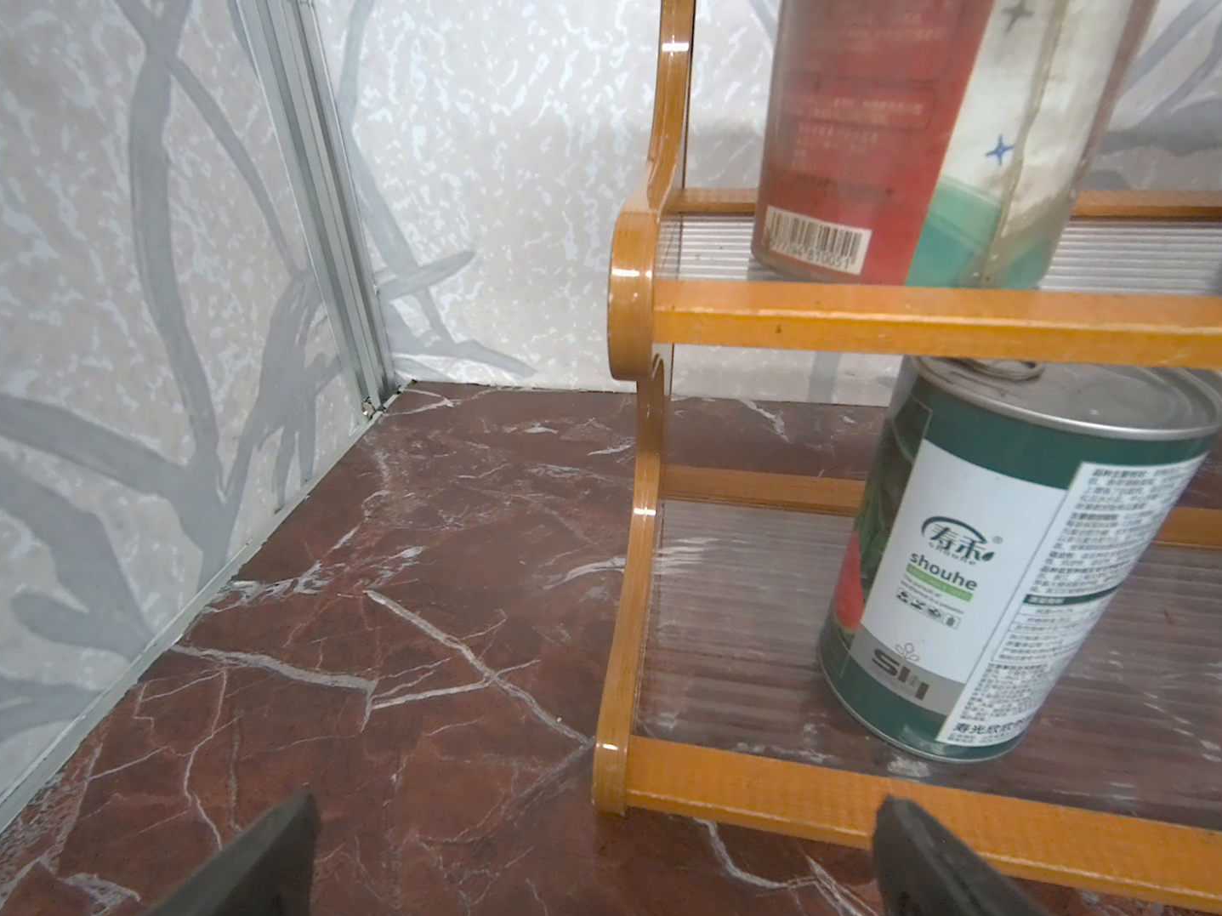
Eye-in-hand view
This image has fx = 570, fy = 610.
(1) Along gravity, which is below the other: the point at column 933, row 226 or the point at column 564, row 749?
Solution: point at column 564, row 749
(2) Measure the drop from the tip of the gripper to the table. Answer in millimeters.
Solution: 107
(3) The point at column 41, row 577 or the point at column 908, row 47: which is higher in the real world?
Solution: point at column 908, row 47
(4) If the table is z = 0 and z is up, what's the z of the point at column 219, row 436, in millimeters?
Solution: 23
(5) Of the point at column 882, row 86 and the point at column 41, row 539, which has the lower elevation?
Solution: point at column 41, row 539
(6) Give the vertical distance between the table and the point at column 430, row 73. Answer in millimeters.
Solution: 198
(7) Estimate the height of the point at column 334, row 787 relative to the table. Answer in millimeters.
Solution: 0
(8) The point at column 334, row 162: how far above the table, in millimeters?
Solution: 150
